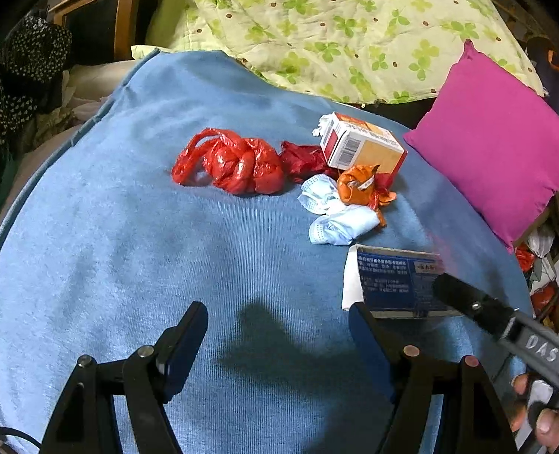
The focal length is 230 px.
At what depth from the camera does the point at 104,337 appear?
10.4cm

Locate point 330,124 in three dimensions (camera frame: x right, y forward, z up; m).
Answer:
(0.053, 0.220, 0.109)

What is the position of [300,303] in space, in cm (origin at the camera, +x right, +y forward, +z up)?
(1.5, 15.9, -5.5)

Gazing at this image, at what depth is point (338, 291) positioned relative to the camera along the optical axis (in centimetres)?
17.1

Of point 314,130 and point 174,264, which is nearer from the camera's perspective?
point 174,264

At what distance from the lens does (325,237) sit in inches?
7.45

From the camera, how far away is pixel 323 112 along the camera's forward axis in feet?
1.457

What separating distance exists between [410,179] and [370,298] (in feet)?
0.922

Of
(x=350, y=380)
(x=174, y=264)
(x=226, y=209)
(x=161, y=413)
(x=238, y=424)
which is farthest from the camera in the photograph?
(x=226, y=209)

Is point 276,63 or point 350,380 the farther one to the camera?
point 276,63

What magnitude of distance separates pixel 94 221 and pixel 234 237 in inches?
5.27

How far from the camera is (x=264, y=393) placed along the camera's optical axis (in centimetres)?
11.1

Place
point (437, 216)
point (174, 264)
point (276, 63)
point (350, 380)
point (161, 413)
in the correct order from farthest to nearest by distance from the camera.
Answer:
point (276, 63) > point (437, 216) > point (174, 264) > point (350, 380) > point (161, 413)

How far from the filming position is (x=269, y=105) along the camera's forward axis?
40.2 centimetres

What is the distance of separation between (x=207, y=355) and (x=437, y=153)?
0.563 metres

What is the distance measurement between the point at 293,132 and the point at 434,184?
0.883ft

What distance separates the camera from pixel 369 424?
0.104 metres

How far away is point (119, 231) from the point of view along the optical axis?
15.9 cm

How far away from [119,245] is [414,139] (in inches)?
24.18

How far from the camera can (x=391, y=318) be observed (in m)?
0.128

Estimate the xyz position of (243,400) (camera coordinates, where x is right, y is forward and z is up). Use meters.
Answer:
(-0.021, 0.105, -0.102)

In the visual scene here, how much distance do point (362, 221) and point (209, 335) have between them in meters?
0.142

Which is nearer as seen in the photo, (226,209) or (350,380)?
(350,380)
